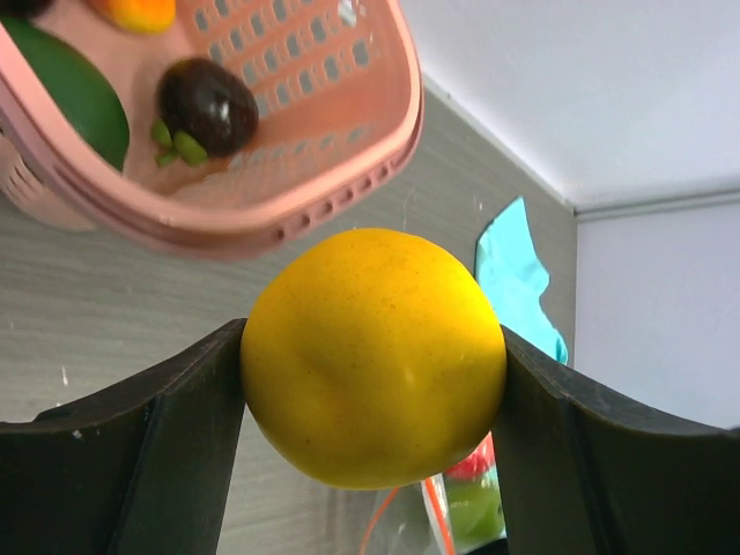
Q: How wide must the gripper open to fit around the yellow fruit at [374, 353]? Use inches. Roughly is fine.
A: I'd put it at 3 in.
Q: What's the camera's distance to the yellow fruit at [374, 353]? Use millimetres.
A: The depth is 105 mm.
